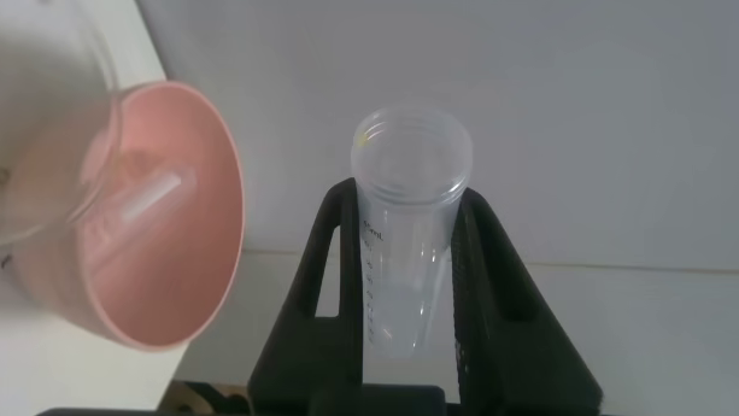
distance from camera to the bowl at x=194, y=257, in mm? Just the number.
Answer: 268
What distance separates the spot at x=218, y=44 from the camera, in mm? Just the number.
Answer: 294
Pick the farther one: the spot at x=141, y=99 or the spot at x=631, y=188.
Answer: spot at x=631, y=188
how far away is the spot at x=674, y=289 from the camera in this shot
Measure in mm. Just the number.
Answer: 409
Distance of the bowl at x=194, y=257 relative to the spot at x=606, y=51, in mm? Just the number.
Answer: 319
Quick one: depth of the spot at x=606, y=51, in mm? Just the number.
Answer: 270
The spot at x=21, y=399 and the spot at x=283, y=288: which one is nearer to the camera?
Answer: spot at x=21, y=399
